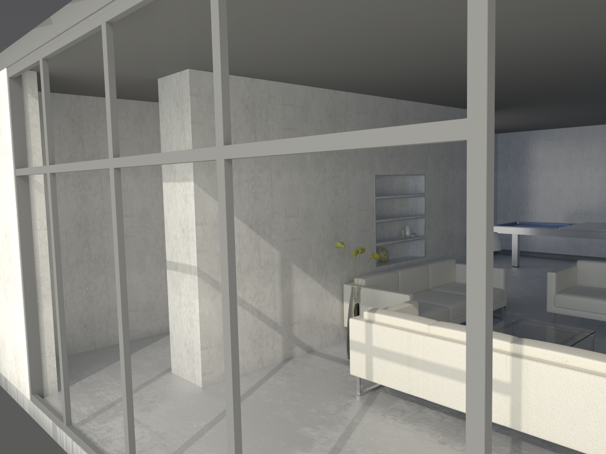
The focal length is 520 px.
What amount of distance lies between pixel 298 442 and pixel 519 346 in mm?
1464

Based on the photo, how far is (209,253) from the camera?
419 centimetres

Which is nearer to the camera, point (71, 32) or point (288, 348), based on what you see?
point (71, 32)

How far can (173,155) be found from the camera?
2.18 m

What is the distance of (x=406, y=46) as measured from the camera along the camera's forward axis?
3476 millimetres

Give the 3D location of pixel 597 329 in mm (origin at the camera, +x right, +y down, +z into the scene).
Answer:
(3092, 1078, 5511)

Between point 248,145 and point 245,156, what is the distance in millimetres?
44

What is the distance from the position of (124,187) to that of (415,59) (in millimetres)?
3174

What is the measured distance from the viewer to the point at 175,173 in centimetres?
425

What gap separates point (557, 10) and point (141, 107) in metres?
4.05

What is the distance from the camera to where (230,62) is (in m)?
3.82

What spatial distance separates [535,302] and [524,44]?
13.8 ft

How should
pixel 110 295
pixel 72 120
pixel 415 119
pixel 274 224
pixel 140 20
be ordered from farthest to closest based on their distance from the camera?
pixel 415 119, pixel 110 295, pixel 72 120, pixel 274 224, pixel 140 20

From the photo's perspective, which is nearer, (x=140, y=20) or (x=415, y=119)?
(x=140, y=20)

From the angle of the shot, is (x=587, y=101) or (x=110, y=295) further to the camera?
(x=587, y=101)

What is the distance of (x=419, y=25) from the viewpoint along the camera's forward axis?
299 cm

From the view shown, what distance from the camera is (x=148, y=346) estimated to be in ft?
17.4

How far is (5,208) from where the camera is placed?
412 centimetres

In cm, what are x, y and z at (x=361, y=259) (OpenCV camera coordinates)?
(61, 34, 548)

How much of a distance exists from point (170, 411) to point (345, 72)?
115 inches

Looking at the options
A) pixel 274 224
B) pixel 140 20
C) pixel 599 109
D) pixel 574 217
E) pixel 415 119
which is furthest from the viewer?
pixel 574 217

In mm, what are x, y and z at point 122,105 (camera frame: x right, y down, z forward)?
(-1835, -1234, 5325)

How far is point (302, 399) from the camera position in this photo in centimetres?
393
